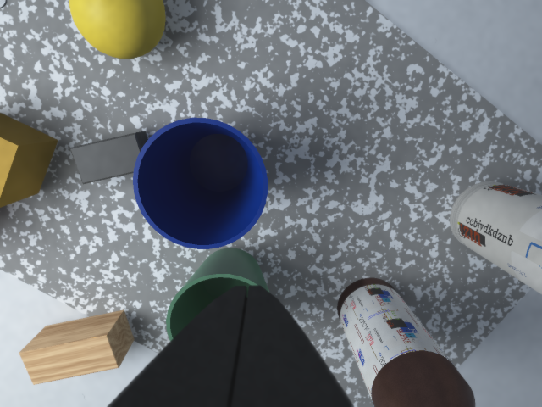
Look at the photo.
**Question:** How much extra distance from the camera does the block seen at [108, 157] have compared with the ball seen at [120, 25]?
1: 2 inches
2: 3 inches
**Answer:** 1: 2 inches

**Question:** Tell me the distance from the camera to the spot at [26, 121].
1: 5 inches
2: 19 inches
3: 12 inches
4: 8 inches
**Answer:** 3: 12 inches

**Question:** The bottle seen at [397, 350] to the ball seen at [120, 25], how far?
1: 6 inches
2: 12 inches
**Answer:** 2: 12 inches

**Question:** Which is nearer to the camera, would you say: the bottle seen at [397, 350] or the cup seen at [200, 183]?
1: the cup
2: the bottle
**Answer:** 2: the bottle

